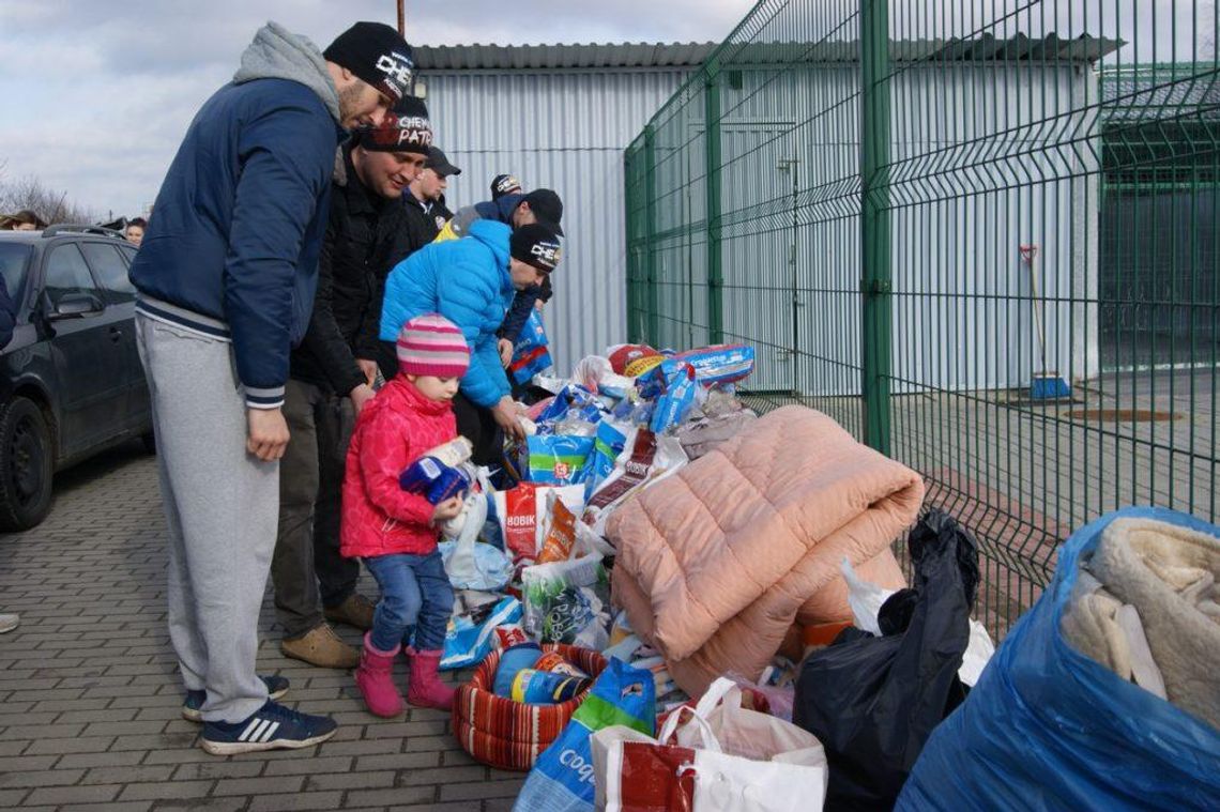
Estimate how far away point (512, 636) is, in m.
4.59
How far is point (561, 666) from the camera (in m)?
4.07
